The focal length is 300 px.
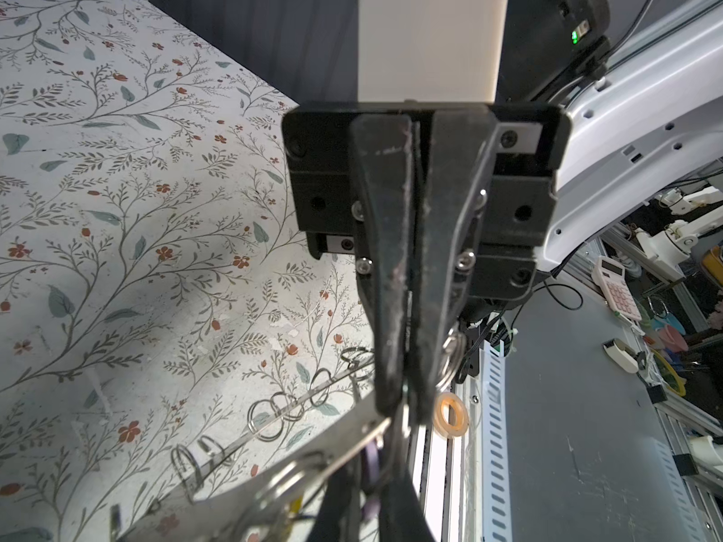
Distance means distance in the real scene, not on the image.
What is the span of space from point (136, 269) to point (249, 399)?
165mm

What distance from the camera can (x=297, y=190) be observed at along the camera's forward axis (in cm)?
12.2

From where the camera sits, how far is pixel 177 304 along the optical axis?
306mm

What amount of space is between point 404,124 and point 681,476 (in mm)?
755

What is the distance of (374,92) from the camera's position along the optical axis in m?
0.11

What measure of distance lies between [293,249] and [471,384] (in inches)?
11.51

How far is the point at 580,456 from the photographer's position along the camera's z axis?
1.391 ft

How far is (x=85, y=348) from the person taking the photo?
0.842ft

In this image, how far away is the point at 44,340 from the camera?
0.815 feet

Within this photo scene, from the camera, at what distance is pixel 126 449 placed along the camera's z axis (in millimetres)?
234

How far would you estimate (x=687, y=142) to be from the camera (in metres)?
0.25

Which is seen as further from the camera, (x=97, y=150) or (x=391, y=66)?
(x=97, y=150)

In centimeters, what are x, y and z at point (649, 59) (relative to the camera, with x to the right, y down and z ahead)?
(19.4, -13.3, 20.0)

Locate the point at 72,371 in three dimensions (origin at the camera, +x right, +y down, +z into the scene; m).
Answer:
(-0.227, 0.074, 0.246)

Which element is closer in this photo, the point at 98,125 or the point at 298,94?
the point at 98,125

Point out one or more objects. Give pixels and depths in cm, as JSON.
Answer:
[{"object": "lilac-tagged key", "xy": [373, 469], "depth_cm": 7.4}]

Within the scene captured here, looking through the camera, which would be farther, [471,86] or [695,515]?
[695,515]

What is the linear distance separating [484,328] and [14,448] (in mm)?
478
